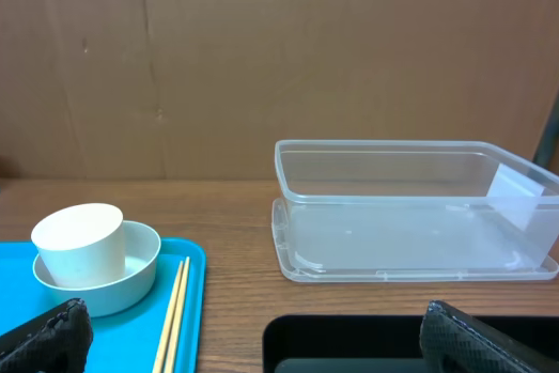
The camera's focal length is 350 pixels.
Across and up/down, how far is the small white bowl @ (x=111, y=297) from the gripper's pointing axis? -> The gripper should go 13.4 centimeters to the left and 15.2 centimeters down.
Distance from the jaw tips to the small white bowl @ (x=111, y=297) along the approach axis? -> Approx. 17.8 centimeters.
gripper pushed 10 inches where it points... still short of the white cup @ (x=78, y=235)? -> no
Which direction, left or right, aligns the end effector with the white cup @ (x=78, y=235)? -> I'm going with left.
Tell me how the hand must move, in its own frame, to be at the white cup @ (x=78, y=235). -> In the gripper's frame, the offset from the fingertips to the white cup @ (x=78, y=235) is 16.2 centimeters to the left, 9.6 centimeters down and 19.6 centimeters forward.
